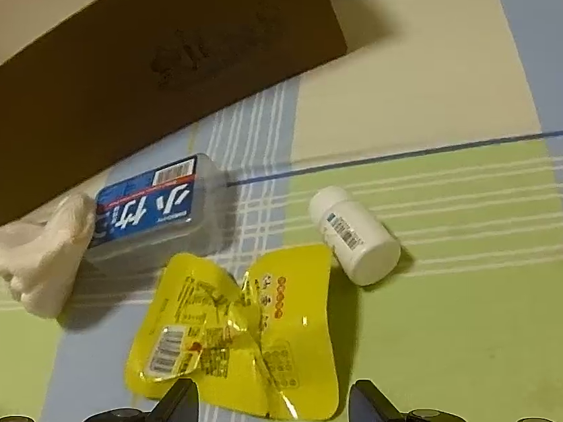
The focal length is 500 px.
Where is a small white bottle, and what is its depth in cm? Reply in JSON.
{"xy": [366, 250], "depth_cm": 21.6}
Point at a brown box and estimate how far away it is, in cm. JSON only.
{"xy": [190, 1], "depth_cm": 26.3}
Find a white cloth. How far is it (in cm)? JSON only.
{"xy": [36, 258], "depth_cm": 25.3}
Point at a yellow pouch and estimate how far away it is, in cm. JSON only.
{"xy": [257, 353], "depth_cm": 22.3}
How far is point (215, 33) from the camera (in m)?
0.286
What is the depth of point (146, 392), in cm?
24.3
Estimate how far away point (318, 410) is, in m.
0.212
